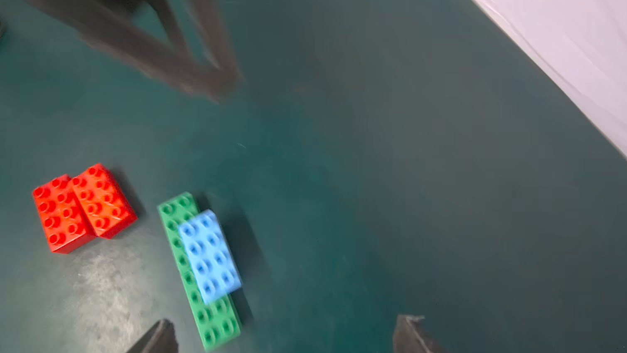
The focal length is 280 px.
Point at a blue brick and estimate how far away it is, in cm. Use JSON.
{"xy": [199, 230], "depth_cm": 25.4}
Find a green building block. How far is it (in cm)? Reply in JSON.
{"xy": [215, 317], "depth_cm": 25.1}
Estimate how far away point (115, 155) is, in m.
0.317
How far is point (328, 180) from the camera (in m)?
0.319
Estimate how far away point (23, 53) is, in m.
0.358
